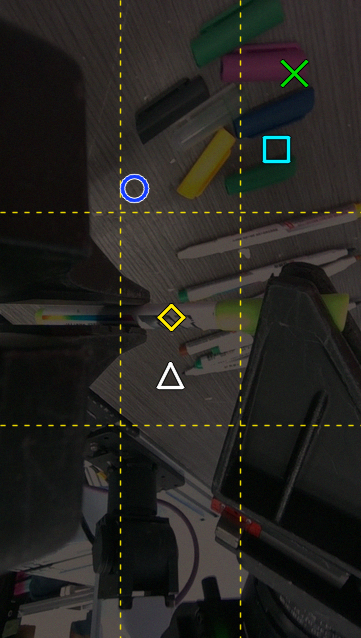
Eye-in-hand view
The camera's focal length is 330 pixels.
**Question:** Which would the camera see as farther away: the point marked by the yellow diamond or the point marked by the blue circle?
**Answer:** The point marked by the blue circle

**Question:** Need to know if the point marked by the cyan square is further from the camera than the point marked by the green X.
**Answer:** Yes

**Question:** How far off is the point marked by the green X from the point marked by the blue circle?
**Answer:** ~10.2 centimeters

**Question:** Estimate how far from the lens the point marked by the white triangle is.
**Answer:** ~32.6 centimeters

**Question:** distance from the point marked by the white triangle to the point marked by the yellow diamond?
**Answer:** ~21.6 centimeters

